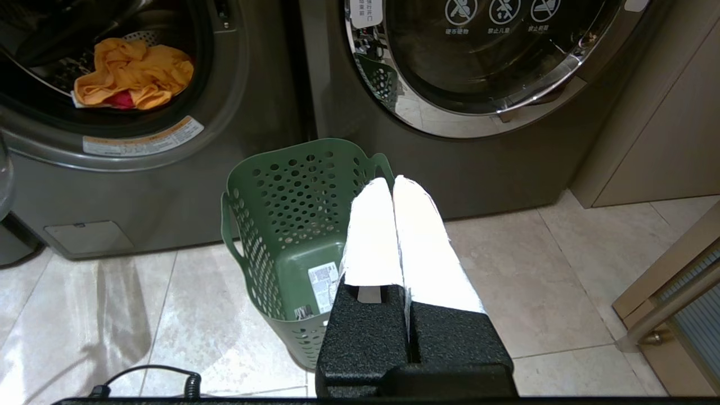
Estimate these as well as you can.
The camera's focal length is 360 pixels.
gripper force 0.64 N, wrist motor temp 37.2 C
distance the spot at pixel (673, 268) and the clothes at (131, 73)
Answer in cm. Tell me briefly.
They're about 115.9 cm apart.
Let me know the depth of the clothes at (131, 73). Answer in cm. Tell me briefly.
I'd say 78.6 cm.
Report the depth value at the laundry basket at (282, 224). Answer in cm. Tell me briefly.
Looks like 87.4 cm.
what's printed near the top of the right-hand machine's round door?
white circular warning icons with text
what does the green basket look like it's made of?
It looks like it's made of plastic.
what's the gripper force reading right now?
The gripper force reads 0.64 N.
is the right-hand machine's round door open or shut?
The right-hand machine's door is shut.
